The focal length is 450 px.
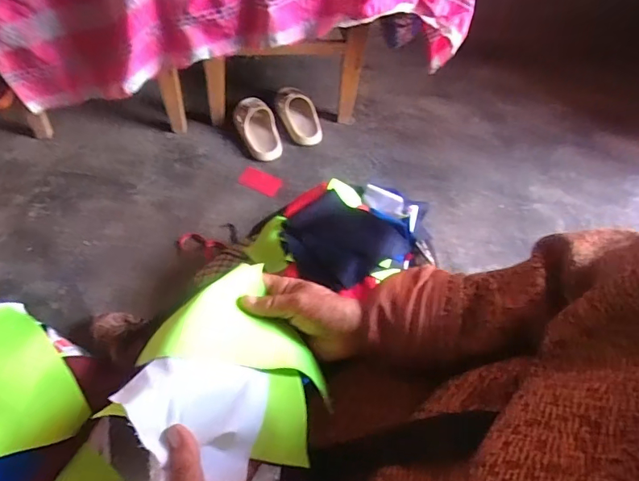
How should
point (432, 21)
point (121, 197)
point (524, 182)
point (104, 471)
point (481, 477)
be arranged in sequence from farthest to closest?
1. point (524, 182)
2. point (121, 197)
3. point (432, 21)
4. point (104, 471)
5. point (481, 477)

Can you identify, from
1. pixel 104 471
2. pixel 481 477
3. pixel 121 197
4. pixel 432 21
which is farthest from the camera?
pixel 121 197

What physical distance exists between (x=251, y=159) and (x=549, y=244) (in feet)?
2.745

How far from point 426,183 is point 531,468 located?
96.8 cm

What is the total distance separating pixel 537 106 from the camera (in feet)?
4.367

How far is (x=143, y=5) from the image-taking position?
805 millimetres

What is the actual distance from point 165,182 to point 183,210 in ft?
0.325

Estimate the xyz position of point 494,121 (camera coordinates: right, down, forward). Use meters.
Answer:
(0.467, -0.321, 1.242)

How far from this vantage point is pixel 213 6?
0.816 metres

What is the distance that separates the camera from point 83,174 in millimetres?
1062

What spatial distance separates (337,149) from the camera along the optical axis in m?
1.175

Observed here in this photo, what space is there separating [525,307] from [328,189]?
500mm

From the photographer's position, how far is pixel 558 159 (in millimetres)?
1218

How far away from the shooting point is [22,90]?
97.3 centimetres

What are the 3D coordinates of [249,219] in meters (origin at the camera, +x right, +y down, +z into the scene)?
(-0.159, -0.047, 1.011)

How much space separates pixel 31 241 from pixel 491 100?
1.205 m

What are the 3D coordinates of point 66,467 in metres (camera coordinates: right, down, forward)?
(-0.200, 0.178, 0.350)

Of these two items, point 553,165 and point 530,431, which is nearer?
point 530,431

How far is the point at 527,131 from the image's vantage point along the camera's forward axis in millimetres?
1245

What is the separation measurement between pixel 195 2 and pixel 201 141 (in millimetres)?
391

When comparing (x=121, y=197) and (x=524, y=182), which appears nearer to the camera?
(x=121, y=197)

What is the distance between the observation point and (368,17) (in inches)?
32.71

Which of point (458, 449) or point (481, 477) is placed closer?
point (481, 477)
